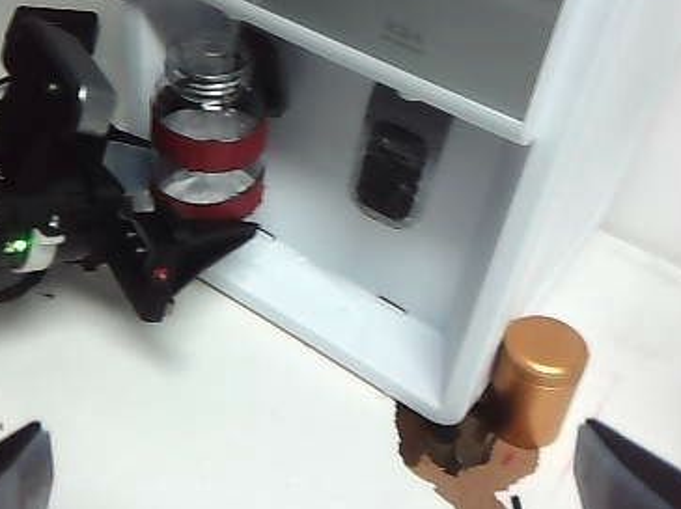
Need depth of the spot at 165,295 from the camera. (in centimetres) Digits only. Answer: 41.0
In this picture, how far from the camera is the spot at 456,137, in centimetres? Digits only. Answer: 40.3
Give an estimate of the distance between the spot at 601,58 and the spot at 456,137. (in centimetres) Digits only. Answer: 7.8
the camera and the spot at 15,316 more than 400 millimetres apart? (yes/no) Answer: Yes
